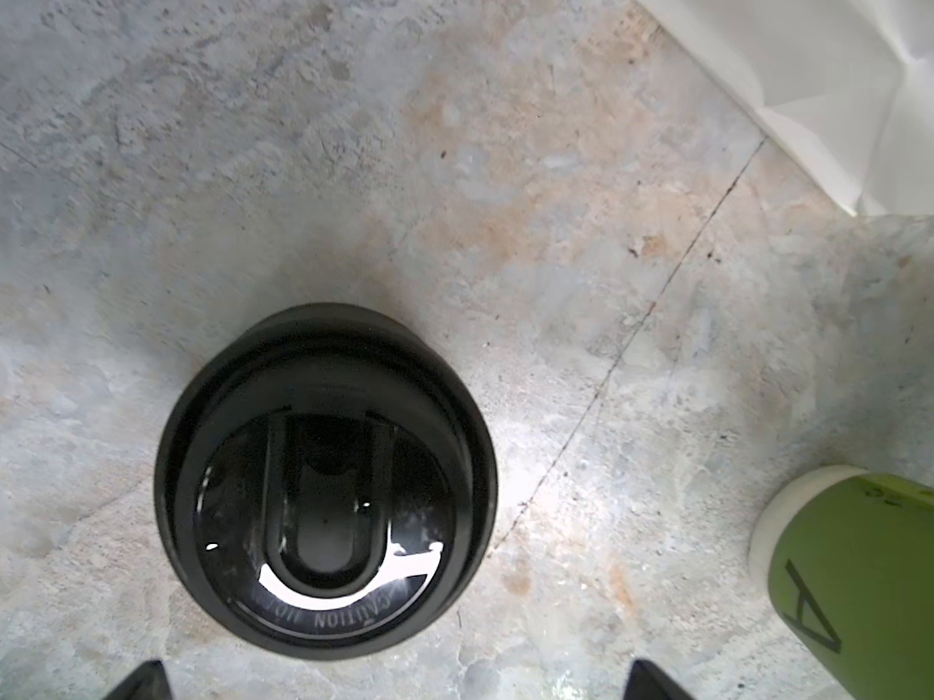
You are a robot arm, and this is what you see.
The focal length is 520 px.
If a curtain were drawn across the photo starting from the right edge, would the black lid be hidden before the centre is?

No

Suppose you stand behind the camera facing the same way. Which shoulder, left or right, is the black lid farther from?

Right

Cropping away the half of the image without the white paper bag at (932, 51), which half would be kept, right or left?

Right

